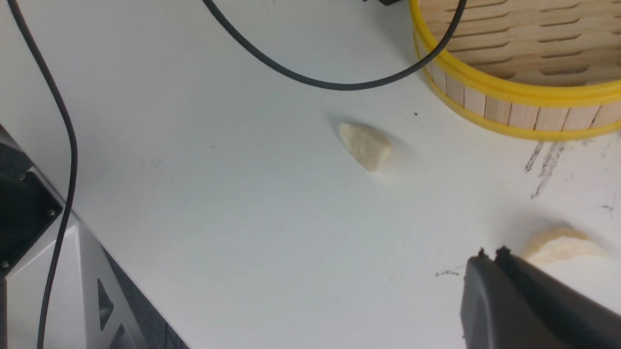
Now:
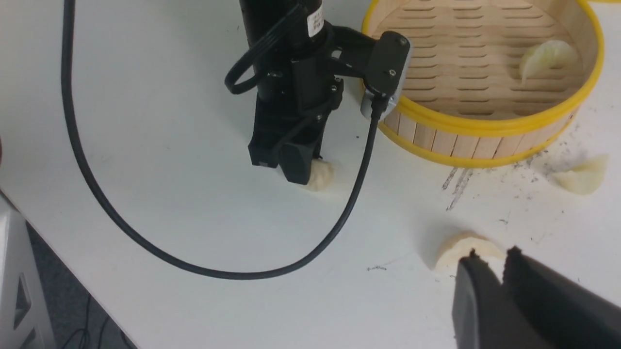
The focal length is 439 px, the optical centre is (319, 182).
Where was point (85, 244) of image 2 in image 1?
[144, 254]
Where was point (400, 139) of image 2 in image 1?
[467, 113]
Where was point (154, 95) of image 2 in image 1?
[195, 88]
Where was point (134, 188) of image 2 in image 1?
[184, 192]
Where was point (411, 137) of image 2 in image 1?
[480, 111]
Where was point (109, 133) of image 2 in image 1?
[156, 135]
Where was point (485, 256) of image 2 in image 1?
[583, 255]
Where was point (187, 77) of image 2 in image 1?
[226, 64]
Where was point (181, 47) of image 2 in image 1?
[218, 30]
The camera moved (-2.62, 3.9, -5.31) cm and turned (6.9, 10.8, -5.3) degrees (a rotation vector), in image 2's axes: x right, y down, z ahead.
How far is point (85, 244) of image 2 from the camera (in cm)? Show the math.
Same point in image 1: (144, 254)
Lens distortion: small
Corrected for the turn = (144, 254) rotated by (-6.9, -10.8, 5.3) degrees = (23, 297)
Shift in x = 23 - 85 = -62 px
Pixels from centre = 23 - 319 = -296 px
Depth = (focal length * move right - pixels from centre * move ahead) / shift = (439 * (-2.62) - (-296) * (-5.31)) / (-62) = (-1150.18 - 1571.76) / (-62) = -2721.94 / (-62) = 43.9 cm
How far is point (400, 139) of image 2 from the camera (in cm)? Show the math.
Same point in image 1: (467, 113)
Lens distortion: small
Corrected for the turn = (467, 113) rotated by (-6.9, -10.8, 5.3) degrees = (381, 178)
Shift in y = 178 - 139 = 39 px
Pixels from centre = 178 - 182 = -4 px
Depth = (focal length * move down - pixels from centre * move ahead) / shift = (439 * 3.9 - (-4) * (-5.31)) / 39 = (1712.1 - 21.24) / 39 = 1690.86 / 39 = 43.4 cm
